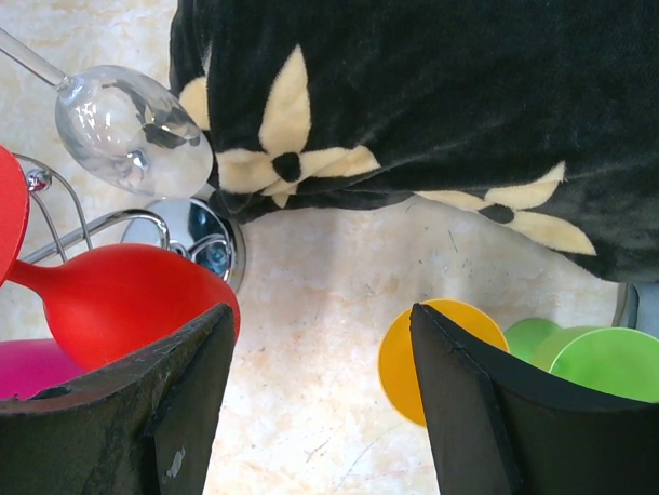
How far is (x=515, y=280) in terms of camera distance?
1.370 feet

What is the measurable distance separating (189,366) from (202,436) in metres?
0.024

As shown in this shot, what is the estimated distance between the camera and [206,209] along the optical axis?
46.1cm

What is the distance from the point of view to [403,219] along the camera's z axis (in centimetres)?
44.3

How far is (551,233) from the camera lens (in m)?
0.359

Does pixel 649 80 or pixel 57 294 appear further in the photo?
pixel 649 80

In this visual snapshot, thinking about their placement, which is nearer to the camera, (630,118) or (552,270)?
(630,118)

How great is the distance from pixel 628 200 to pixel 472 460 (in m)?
0.282

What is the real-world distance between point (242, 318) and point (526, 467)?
1.371ft

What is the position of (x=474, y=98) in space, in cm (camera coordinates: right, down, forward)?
(9.6, -9.8, 27.7)

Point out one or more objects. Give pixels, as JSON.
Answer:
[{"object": "red glass", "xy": [109, 300]}, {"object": "orange glass", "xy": [399, 364]}]

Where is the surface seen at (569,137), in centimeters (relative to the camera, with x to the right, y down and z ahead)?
(15.6, -7.1, 27.1)

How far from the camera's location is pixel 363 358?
435 mm

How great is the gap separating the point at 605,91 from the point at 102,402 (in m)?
0.299

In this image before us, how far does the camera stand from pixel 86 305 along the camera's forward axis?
18.5 cm

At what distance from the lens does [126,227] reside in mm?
486

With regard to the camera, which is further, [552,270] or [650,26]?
[552,270]

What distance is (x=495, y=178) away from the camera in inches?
12.13
